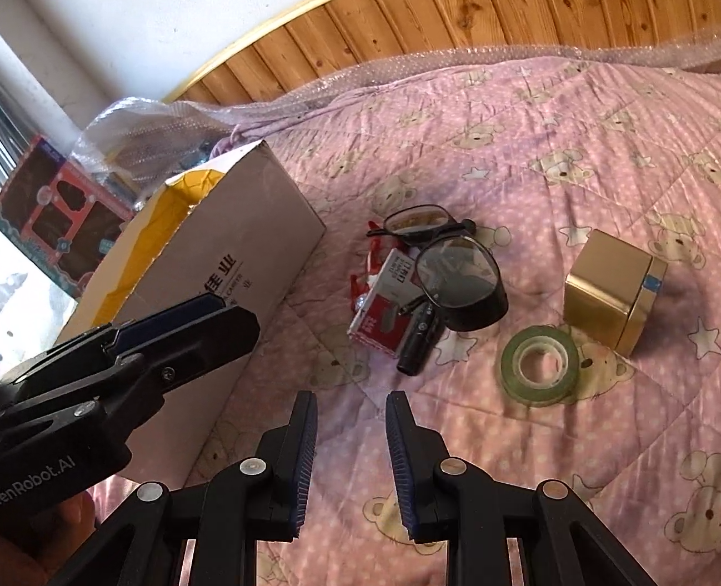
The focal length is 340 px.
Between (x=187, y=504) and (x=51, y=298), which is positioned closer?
(x=187, y=504)

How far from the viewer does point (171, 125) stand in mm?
708

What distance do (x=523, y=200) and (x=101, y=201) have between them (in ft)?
3.116

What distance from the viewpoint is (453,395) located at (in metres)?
0.194

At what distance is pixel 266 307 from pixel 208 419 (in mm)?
113

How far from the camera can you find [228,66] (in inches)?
23.67

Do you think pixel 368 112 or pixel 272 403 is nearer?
pixel 272 403

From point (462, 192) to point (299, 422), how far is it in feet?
0.880

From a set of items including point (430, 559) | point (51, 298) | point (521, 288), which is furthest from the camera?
point (51, 298)

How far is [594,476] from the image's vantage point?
4.98 inches

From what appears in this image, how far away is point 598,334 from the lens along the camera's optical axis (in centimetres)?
16.4

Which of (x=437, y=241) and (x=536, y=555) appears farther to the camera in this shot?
(x=437, y=241)

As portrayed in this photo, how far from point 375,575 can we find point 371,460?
0.239 feet

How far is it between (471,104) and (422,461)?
0.471 meters

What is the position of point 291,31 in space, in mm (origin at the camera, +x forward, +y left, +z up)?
(508, 125, 508)

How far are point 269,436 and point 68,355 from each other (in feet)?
0.350

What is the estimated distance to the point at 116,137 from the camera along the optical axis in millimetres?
709

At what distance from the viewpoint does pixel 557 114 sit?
0.316 meters

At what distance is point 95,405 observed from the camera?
0.066 m

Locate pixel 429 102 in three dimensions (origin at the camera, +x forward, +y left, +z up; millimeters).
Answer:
(462, -108, 294)

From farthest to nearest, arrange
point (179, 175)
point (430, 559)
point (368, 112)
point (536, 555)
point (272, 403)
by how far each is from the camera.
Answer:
point (368, 112) > point (179, 175) > point (272, 403) > point (430, 559) > point (536, 555)

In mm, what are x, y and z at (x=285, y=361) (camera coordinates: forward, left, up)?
(272, 61, -56)

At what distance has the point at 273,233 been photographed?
30.1cm
